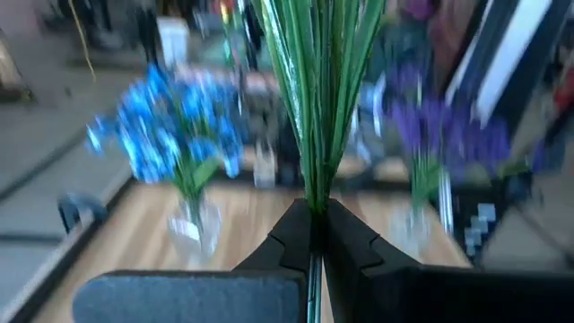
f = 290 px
Estimate how far from the lens pixel [102, 230] is. In centimeters, please. Answer: 55.2 centimeters
Estimate how far from the lens pixel [30, 106] is. In centimeters, please. Answer: 299.6 centimeters
Estimate how far from the lens pixel [462, 223] is. In centimeters, please. Answer: 76.9 centimeters
Estimate how far from the lens pixel [101, 112] is. In centimeters, please. Answer: 304.5 centimeters
Estimate how far from the lens pixel [36, 281] is. In centimeters, please. Answer: 43.7 centimeters
